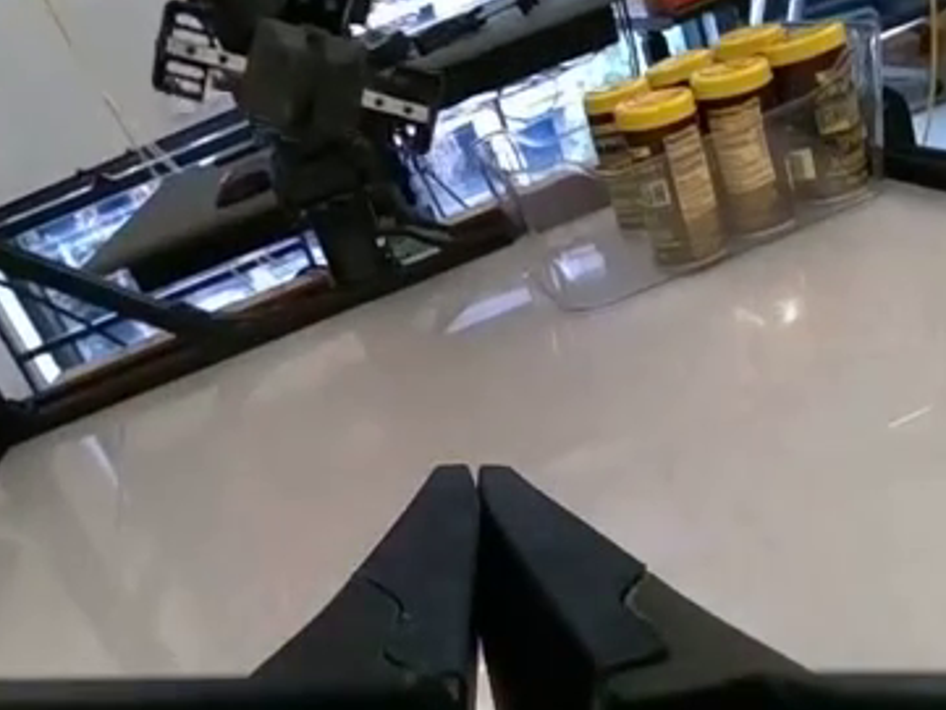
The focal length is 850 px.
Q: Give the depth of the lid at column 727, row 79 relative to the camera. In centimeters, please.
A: 52.6 cm
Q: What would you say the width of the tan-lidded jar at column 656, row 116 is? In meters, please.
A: 0.045 m
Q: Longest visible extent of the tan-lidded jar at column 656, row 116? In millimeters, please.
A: 114 mm
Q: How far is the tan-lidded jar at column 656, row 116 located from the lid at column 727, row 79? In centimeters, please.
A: 5.2 cm
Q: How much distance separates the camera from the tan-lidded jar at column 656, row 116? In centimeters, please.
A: 52.2 cm
